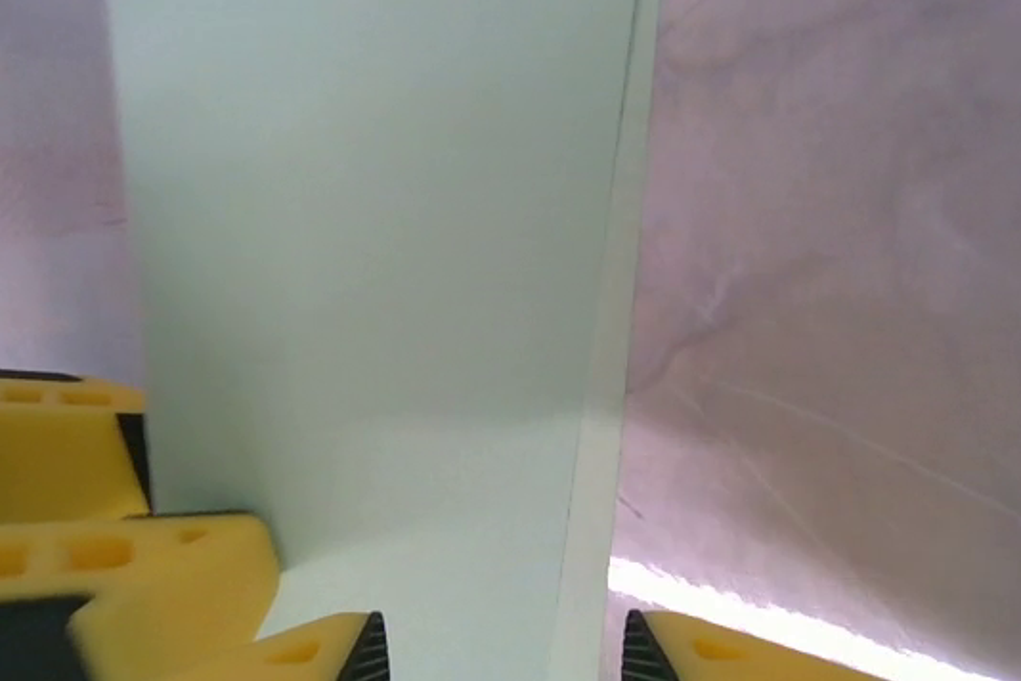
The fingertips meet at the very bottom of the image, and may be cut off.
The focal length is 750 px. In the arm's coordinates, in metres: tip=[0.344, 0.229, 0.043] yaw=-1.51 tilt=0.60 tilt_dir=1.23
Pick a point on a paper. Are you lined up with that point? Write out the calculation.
Paper: at (406, 425)
Where the gripper would land if lowered straight down: (612, 545)
Gap right in the image ≈ -0.036 m
Gap up in the image ≈ 0.015 m
Image right, in the arm's axes = (cos(yaw), sin(yaw)) = (cos(-1.51), sin(-1.51)) = (0.061, -0.998)
Image up, in the arm's axes = (-sin(yaw), cos(yaw)) = (0.998, 0.061)
Move = gap right × image right + gap up × image up = -0.036 × (0.061, -0.998) + 0.015 × (0.998, 0.061) = (0.013, 0.037) m
New position = tip + move = (0.344, 0.229) + (0.013, 0.037) = (0.357, 0.266) m
Length of the move = √(0.013² + 0.037²) = 0.039 m
Lined up (within 0.02 m)? 0.039 ≥ 0.02, so no
